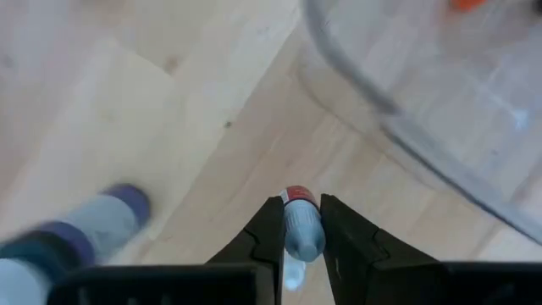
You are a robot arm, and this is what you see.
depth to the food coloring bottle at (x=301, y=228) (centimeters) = 8.8
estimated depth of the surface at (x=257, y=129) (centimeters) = 17.4
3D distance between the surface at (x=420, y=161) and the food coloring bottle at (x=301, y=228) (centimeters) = 12.7
